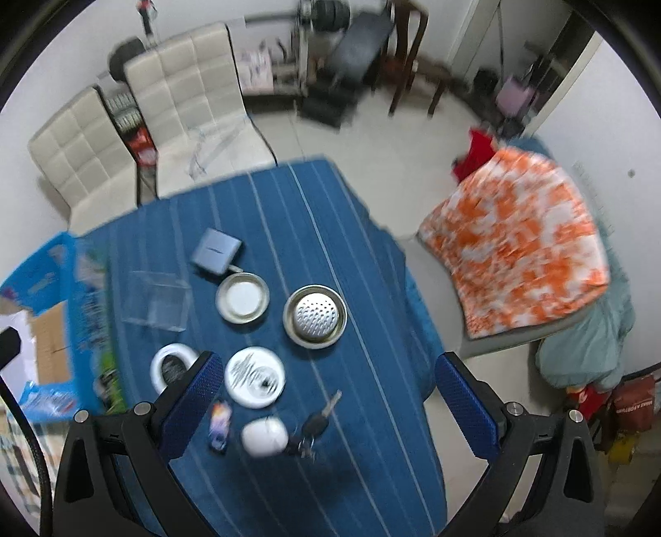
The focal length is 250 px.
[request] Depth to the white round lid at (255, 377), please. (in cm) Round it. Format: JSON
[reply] {"answer_cm": 26}
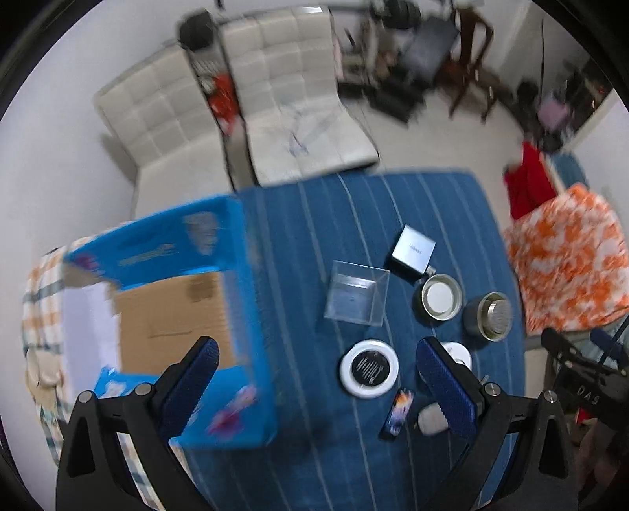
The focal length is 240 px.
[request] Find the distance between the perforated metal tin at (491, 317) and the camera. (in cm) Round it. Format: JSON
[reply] {"answer_cm": 24}
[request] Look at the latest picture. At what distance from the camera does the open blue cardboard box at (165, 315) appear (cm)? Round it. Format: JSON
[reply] {"answer_cm": 29}
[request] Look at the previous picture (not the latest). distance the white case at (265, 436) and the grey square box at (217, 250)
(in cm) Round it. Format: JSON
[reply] {"answer_cm": 24}
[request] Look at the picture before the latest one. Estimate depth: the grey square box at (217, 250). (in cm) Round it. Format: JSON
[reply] {"answer_cm": 31}
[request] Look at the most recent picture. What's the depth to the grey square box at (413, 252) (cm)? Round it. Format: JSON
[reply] {"answer_cm": 29}
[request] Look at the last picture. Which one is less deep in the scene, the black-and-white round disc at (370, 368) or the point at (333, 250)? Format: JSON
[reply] {"answer": "black-and-white round disc at (370, 368)"}
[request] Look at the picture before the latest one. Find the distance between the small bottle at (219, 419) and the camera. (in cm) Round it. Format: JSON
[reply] {"answer_cm": 27}
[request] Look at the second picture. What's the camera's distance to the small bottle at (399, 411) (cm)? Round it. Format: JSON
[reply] {"answer_cm": 25}
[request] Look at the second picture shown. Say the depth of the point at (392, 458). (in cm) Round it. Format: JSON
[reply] {"answer_cm": 24}
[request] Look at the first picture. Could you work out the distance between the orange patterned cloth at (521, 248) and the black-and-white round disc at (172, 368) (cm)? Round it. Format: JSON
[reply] {"answer_cm": 64}
